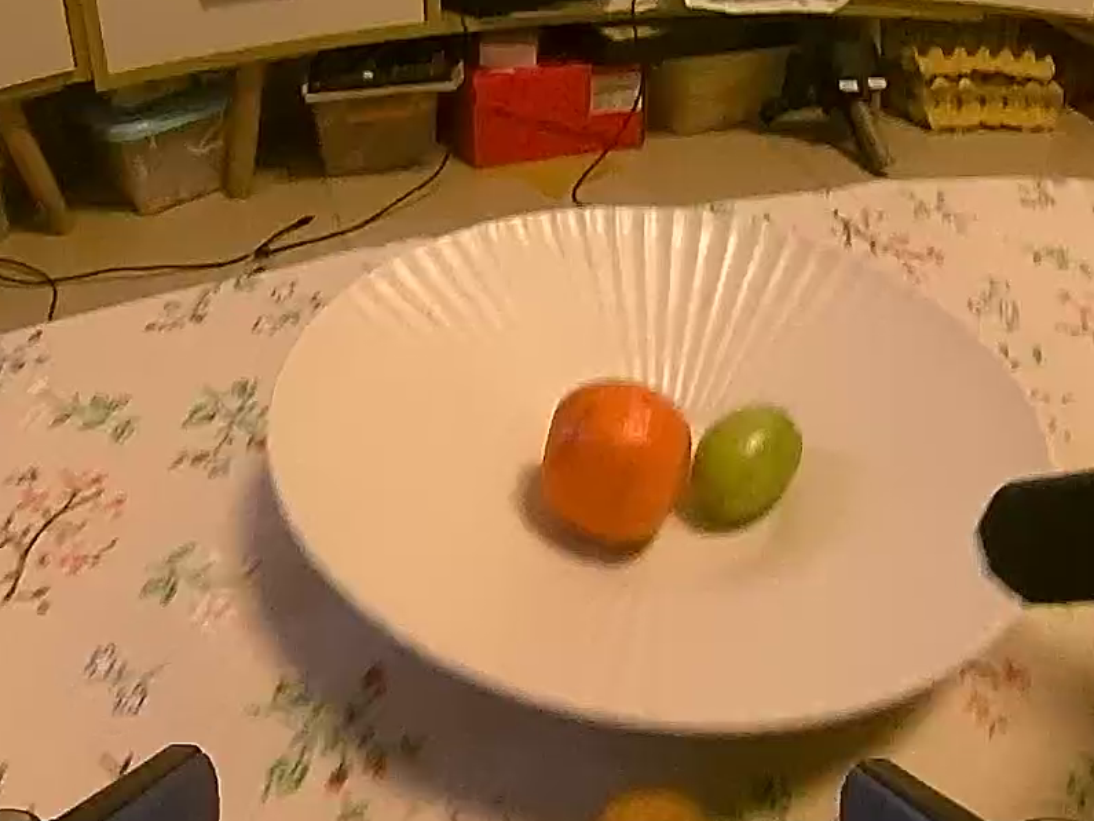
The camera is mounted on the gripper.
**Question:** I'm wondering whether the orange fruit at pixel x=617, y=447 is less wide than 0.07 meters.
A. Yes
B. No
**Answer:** A

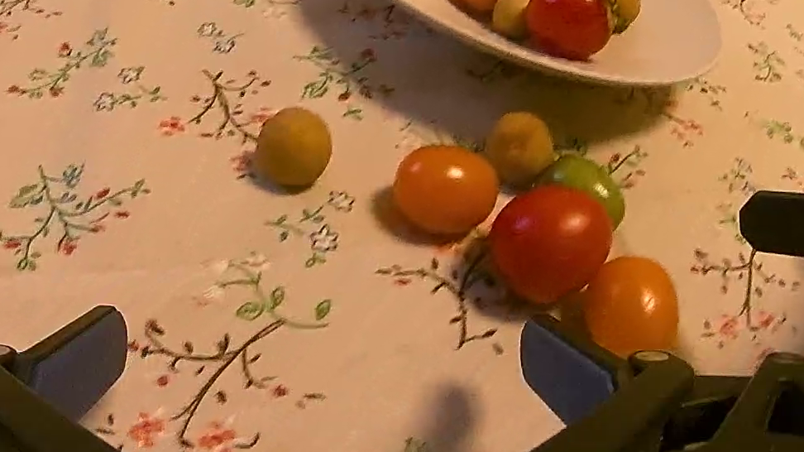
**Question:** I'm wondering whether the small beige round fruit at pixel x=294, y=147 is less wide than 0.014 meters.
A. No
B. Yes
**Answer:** A

